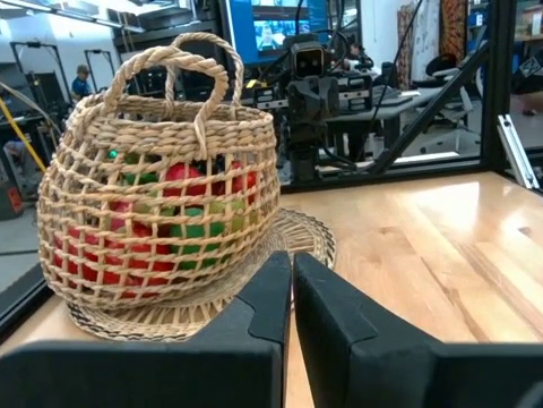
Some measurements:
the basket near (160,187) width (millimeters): 264
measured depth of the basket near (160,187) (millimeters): 362
